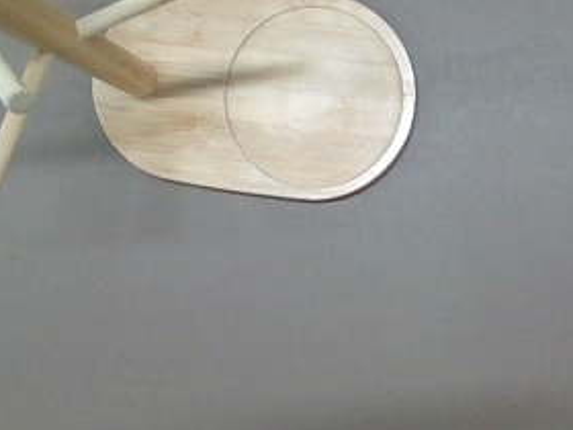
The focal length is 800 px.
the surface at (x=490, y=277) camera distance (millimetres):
523
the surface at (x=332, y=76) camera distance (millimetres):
543
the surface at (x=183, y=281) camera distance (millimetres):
564
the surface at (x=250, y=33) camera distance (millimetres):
555
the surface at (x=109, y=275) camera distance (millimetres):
574
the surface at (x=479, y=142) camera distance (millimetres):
528
